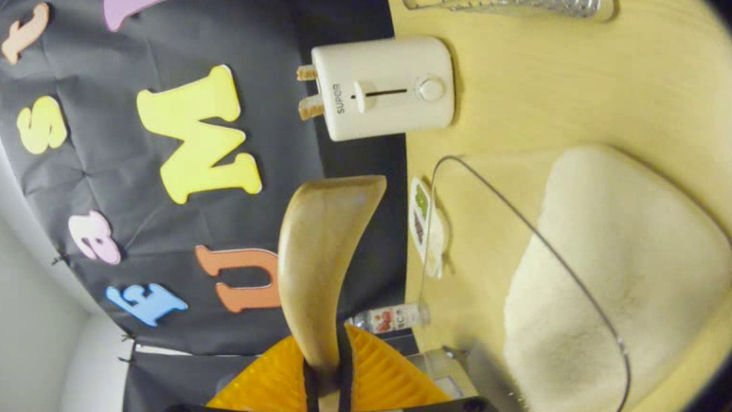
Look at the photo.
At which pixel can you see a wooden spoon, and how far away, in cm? column 321, row 257, 9.0cm
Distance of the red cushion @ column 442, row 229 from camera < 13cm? No red cushion in view
